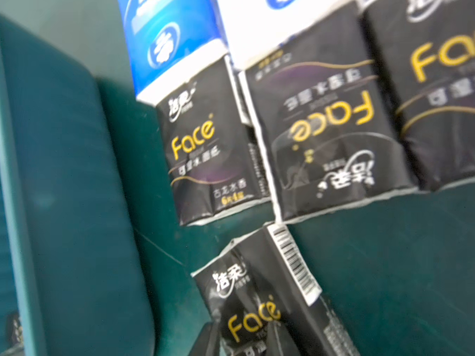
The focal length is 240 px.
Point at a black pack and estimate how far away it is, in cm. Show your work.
Location: (333, 151)
Opposite edges: (293, 39), (348, 206)
Span in the image = √((348 − 293)² + (206 − 39)²) = 176 px
Real span ≈ 6.1 cm
Depth = focal length × real span / span in the image = 240 × 6.1 / 176 = 8.3 cm
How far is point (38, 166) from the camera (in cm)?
10.8
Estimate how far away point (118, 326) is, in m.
0.115
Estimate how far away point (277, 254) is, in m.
0.090
